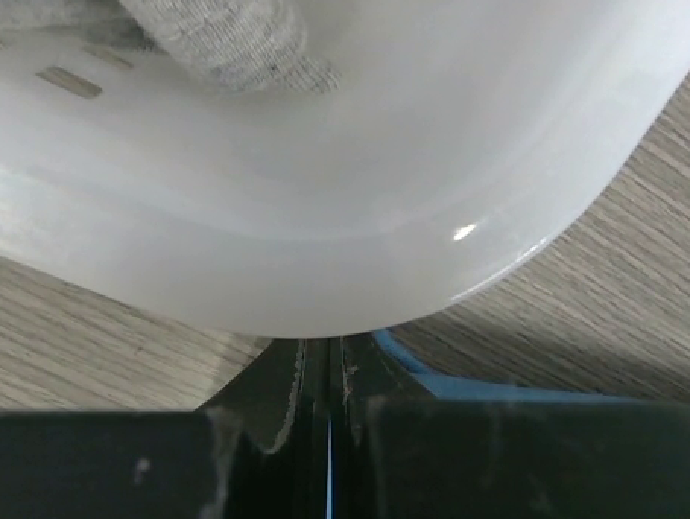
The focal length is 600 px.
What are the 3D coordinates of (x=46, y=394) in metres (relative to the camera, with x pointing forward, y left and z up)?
(0.169, 0.085, -0.038)

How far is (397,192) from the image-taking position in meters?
0.06

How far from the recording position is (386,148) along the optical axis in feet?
0.22

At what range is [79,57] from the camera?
6.7 centimetres

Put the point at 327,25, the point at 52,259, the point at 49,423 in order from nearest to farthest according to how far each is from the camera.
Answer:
the point at 49,423
the point at 52,259
the point at 327,25

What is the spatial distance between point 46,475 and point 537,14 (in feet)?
0.21

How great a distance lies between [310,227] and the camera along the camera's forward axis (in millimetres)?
61

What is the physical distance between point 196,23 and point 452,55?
30 millimetres

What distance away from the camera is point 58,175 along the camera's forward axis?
2.16 inches

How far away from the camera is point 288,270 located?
6.1 cm

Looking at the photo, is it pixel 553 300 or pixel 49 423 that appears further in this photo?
pixel 553 300

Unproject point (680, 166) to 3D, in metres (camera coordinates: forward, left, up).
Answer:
(0.182, -0.103, 0.029)

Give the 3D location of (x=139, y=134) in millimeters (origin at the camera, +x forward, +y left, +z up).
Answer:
(61, 21, 13)

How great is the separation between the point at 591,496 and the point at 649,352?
0.19 m

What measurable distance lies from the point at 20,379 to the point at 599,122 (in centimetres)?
16.5

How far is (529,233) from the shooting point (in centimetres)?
6.2

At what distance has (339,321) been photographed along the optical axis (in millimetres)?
63

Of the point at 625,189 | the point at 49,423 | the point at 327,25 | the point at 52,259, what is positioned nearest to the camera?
the point at 49,423

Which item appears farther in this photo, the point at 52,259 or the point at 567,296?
the point at 567,296

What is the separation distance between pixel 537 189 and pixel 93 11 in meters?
0.05

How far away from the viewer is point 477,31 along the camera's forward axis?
0.233 feet

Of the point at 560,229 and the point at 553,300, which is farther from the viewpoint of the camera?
the point at 553,300
